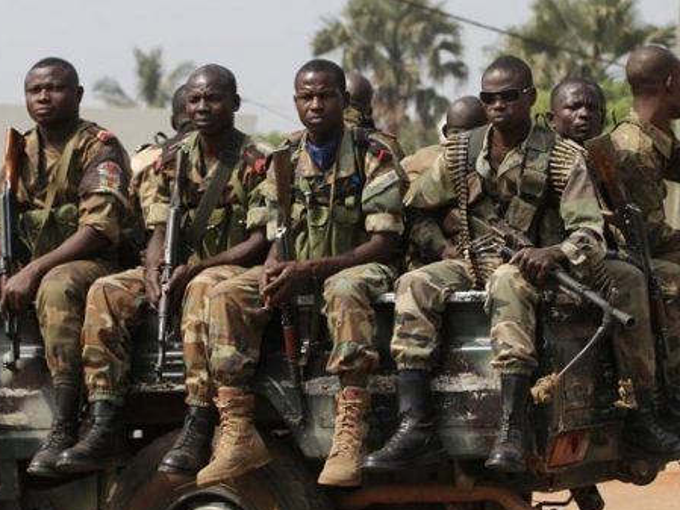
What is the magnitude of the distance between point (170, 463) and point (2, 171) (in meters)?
1.65

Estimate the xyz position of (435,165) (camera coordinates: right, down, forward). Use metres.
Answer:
(0.37, -0.35, 8.16)

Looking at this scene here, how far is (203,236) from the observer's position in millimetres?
8436

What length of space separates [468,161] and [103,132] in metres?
1.64

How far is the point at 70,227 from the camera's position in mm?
8669

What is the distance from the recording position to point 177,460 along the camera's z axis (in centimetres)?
781

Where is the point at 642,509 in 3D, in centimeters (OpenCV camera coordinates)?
(197, 165, 1354)

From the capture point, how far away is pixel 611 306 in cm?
749

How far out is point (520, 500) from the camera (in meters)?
7.79

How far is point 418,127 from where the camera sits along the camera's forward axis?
55900mm

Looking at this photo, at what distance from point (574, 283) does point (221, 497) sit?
163 cm

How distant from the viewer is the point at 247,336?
780 centimetres

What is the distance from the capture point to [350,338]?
7.56 meters

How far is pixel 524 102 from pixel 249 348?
4.73ft

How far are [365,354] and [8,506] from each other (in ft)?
6.48

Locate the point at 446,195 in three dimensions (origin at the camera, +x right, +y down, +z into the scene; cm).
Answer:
(41, -23, 809)

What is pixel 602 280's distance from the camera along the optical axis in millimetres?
7878

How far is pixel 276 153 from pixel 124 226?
0.93 metres
